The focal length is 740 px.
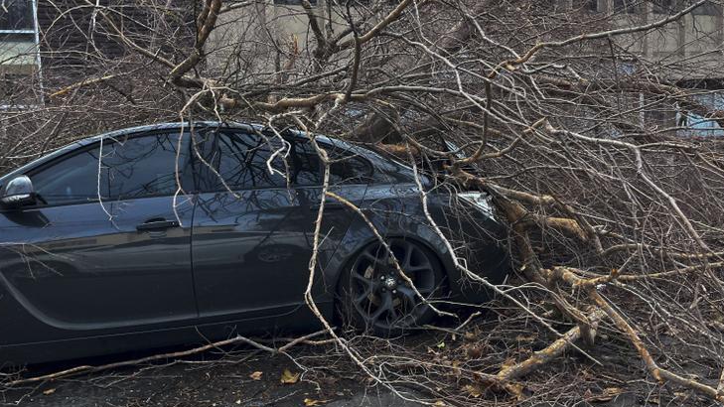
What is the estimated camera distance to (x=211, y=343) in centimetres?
433

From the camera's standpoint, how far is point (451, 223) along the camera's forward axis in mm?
4593

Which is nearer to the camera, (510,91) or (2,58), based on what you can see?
(510,91)

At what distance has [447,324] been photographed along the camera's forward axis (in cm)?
485

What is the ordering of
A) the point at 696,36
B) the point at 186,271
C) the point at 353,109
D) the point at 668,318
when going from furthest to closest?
the point at 696,36
the point at 353,109
the point at 186,271
the point at 668,318

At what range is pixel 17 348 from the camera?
401cm

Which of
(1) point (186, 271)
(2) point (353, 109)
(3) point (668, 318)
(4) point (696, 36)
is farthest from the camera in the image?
(4) point (696, 36)

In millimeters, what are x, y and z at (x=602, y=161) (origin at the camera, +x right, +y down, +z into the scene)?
(1234, -217, 3801)

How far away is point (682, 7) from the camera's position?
18.8 ft

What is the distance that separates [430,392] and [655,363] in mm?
1112

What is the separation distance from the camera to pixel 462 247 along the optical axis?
430cm

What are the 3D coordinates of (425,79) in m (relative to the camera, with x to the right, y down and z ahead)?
(0.43, -0.84, 5.02)

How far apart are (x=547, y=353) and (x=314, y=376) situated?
1.29 m

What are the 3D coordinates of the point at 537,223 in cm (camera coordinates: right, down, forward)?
(112, 13, 471)

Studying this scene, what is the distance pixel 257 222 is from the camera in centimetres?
429

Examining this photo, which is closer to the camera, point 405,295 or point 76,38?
point 405,295

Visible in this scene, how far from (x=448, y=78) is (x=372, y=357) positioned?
201cm

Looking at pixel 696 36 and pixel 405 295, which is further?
pixel 696 36

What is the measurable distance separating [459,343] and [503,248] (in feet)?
2.25

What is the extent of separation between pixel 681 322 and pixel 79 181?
10.7 ft

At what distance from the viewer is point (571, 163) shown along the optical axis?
4022 mm

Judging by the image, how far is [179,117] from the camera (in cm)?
480

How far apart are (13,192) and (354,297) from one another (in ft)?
6.59
